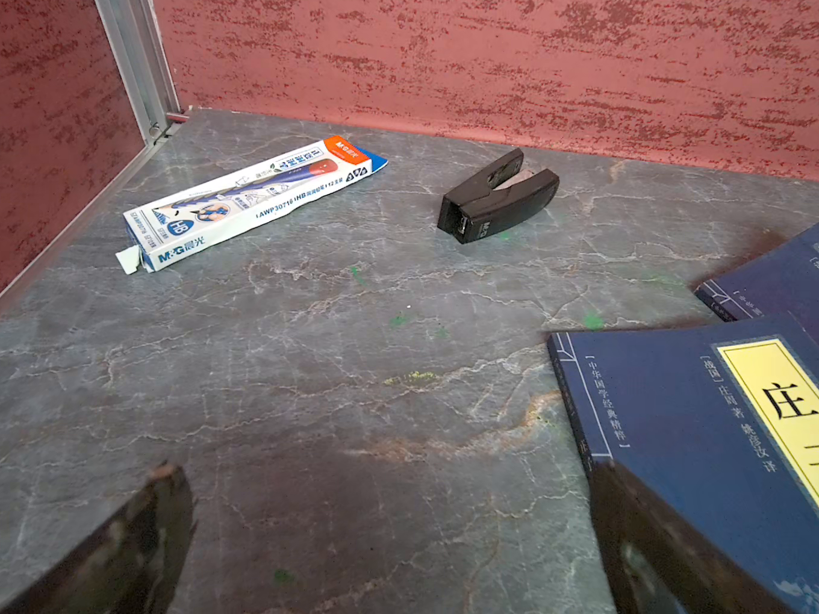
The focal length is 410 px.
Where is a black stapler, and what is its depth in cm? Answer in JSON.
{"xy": [477, 209], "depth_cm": 29.2}
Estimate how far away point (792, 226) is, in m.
0.350
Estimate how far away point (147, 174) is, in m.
0.338
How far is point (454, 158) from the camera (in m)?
0.390
